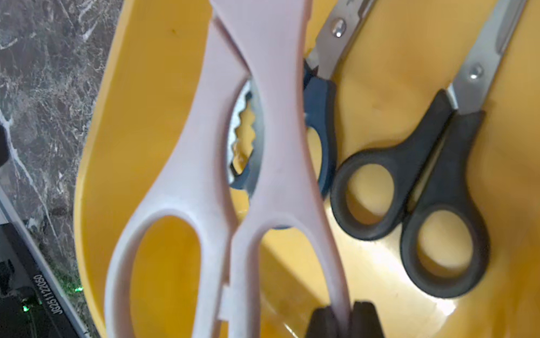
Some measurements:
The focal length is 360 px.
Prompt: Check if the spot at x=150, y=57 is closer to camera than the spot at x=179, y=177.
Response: no

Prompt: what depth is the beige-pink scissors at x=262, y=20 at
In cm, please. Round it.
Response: Around 9 cm.

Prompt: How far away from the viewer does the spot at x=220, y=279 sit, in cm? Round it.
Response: Somewhere near 11 cm.

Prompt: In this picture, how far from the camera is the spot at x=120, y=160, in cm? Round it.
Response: 17 cm, roughly.

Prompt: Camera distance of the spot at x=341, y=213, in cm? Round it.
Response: 16 cm, roughly.

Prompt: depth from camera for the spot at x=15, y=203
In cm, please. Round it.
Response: The depth is 40 cm.

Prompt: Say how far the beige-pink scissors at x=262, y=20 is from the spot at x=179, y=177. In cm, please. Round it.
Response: Looks like 4 cm.

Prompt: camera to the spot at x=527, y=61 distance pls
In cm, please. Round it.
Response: 11 cm from the camera.

